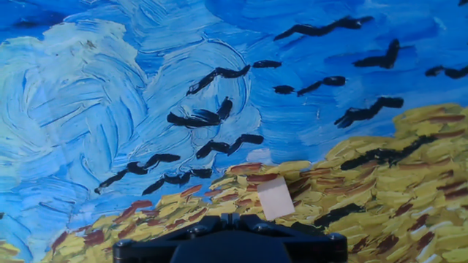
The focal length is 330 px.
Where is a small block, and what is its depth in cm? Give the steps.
Pixel: (273, 192)
Edge pixels: (269, 181), (281, 215)
Size in the image = sqrt((281 - 269)**2 + (215 - 181)**2) = 36 px
Actual size ~ 3.6 cm
Distance from the camera = focal length * actual size / size in the image = 330 * 3.6 / 36 = 33.0 cm
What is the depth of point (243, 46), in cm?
33.8
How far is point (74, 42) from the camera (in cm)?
34.8
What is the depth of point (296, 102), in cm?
34.1
